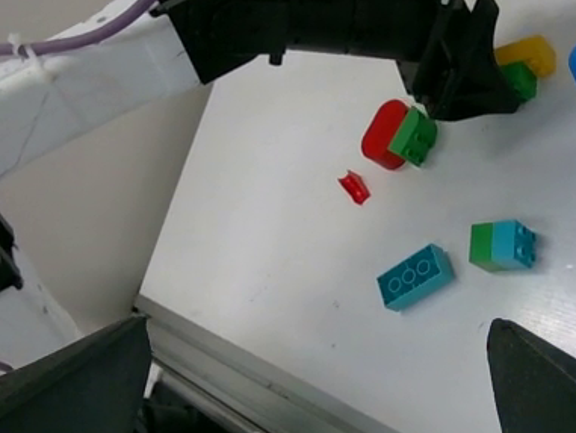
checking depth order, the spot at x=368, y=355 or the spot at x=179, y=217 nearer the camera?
the spot at x=368, y=355
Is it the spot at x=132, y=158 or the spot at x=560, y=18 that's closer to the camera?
the spot at x=560, y=18
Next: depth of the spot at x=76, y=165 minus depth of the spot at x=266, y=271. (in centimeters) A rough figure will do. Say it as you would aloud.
eighteen centimetres
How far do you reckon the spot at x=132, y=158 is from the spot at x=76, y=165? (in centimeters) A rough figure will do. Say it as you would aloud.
eight centimetres
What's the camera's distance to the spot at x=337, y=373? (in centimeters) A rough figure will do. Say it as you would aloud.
fifty-six centimetres
